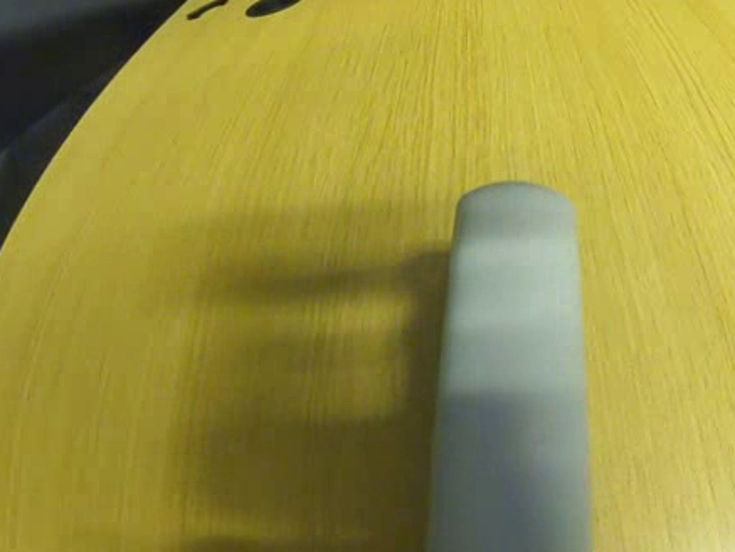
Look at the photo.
Question: Not the pixel distance, the real one: how far is point (631, 495) from the desktop at (234, 258)? Measure in cm. A rough figure will do. Use a full sentence.
Answer: Measured in 3D, the distance from point (631, 495) to the desktop at (234, 258) is 19 cm.

Question: How far apart, point to point, are point (710, 431) and the broom at (508, 408)? Measure in cm. A rough figure will do. Use a full sentence.
Answer: A string stretched from point (710, 431) to the broom at (508, 408) would measure 8 cm.

Question: the depth at the desktop at (234, 258)? Measure in cm. A rough figure will do. Use a full sentence.
Answer: The camera is separated from the desktop at (234, 258) by 24 cm.

Question: For this image, determine the depth of the broom at (508, 408). Measure in cm. A rough figure will do. Use a full sentence.
Answer: The estimated depth of the broom at (508, 408) from the camera is 11 cm.

Question: Which of the two, point (369, 202) or point (631, 495), is further from the camera? Use a full sentence.
Answer: Depth comparison of point (369, 202) and point (631, 495): the farther is point (369, 202).

Question: From this vantage point, how far off is point (342, 339)? Measure in cm. A rough figure will do. Use a full sentence.
Answer: The scene depth at point (342, 339) is 20 cm.

